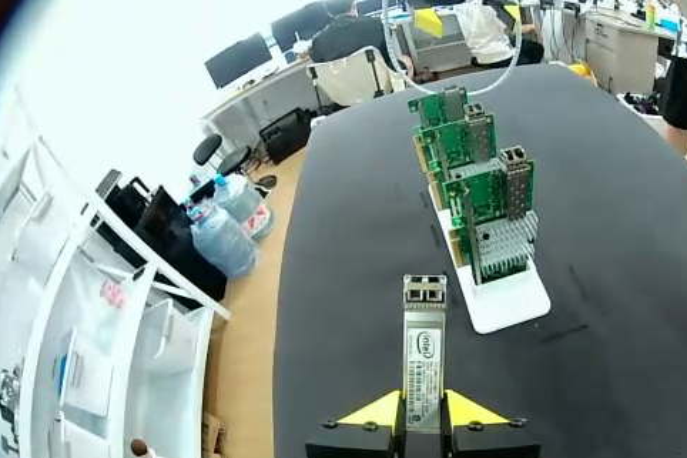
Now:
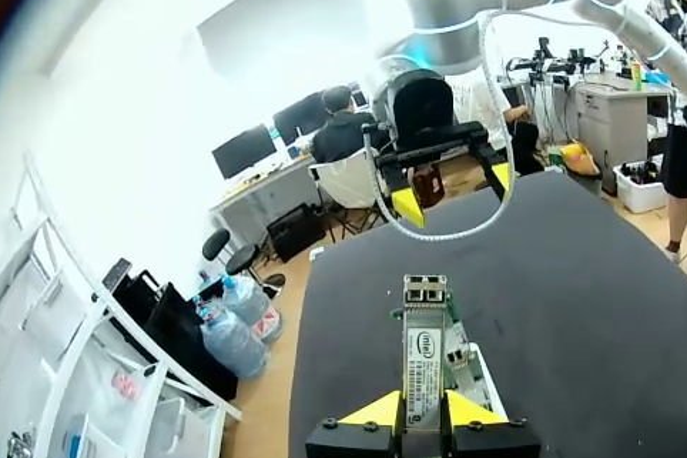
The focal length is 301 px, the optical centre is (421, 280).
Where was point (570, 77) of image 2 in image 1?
[582, 5]
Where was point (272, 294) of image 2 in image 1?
[264, 194]
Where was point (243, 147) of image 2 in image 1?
[237, 56]
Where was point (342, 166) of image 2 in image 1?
[342, 64]
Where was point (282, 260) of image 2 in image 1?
[274, 162]
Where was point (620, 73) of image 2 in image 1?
[635, 14]
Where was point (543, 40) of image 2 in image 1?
out of view
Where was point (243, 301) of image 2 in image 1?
[234, 198]
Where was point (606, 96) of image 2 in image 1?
[617, 26]
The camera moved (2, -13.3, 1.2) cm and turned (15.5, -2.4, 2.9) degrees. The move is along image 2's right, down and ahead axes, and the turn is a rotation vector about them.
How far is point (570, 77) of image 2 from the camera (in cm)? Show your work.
Match in image 1: (582, 5)
Lens distortion: too large to triangulate
Estimated depth ≈ 156.3 cm
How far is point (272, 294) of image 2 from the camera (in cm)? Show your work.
Match in image 1: (264, 194)
Lens distortion: too large to triangulate
Estimated depth ≈ 211.2 cm
